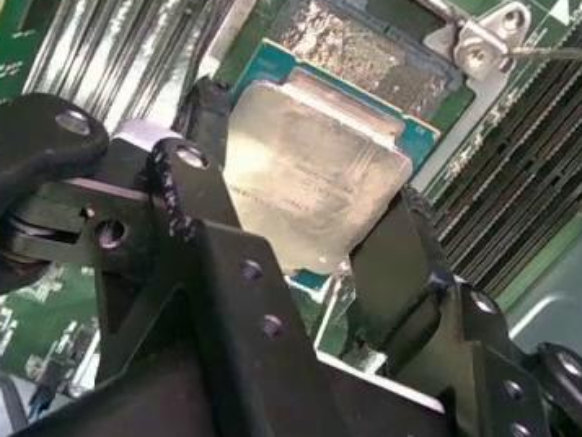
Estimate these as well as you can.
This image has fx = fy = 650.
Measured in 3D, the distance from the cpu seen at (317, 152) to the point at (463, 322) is 1.9 inches.
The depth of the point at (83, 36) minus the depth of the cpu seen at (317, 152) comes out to 1.1 inches.
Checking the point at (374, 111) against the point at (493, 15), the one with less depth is the point at (374, 111).
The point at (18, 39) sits 6.0 inches from the camera.
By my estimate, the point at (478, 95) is 7.1 inches from the camera.
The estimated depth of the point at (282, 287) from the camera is 3.4 inches.
